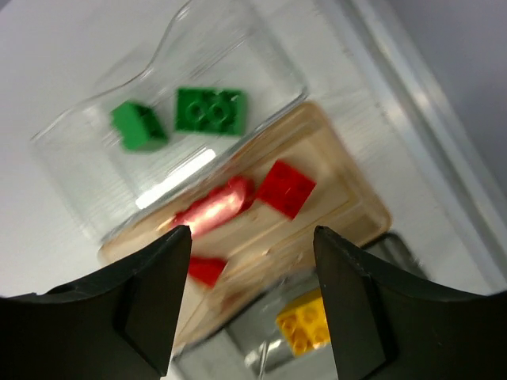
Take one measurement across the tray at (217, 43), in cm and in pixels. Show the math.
Physical size ~ 21.9 cm
Edge pixels: (63, 196), (270, 32)
Size in pixels = sqrt((270 - 63)**2 + (196 - 32)**2) = 264 px
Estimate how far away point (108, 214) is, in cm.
26.5
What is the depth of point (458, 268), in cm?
22.0
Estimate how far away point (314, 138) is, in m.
0.225
